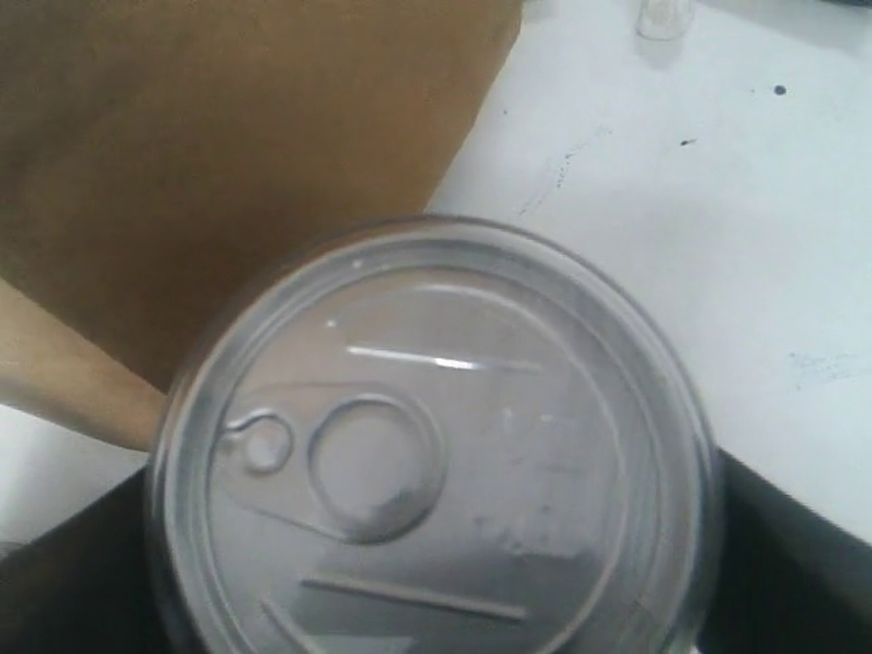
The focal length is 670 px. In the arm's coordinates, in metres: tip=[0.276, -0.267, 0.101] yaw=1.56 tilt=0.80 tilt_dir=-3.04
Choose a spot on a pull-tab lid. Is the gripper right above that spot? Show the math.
Pull-tab lid: at (438, 448)
Spot straight below the gripper: (443, 476)
Gap right in the picture: about 0.002 m
Gap up in the picture: about -0.002 m
Picture right, in the arm's axes = (cos(yaw), sin(yaw)) = (cos(1.56), sin(1.56)) = (0.011, 1.000)
Picture up, in the arm's axes = (-sin(yaw), cos(yaw)) = (-1.000, 0.011)
Move = gap right * picture right + gap up * picture up = 0.002 * (0.011, 1.000) + (-0.002) * (-1.000, 0.011) = (0.002, 0.002) m
New position = tip + move = (0.276, -0.267) + (0.002, 0.002) = (0.278, -0.265) m
Distance to move = sqrt(0.002^2 + 0.002^2) = 0.003 m
Lined up (within 0.02 m)? 0.003 < 0.02, so yes
